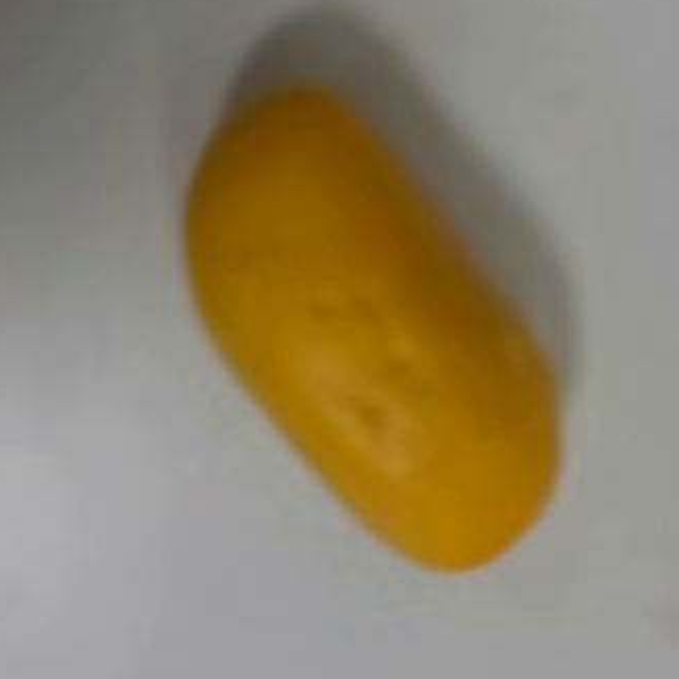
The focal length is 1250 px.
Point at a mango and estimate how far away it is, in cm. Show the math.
Position in the image: (351, 310)
Edge pixels: (213, 135), (524, 533)
Span in pixels = √((524 - 213)² + (533 - 135)²) = 505 px
True span ≈ 10.6 cm
Distance = focal length · true span / span in pixels = 1250 · 10.6 / 505 = 26.2 cm
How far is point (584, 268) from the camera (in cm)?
29.9
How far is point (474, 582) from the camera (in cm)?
32.4
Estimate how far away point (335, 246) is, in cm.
24.4
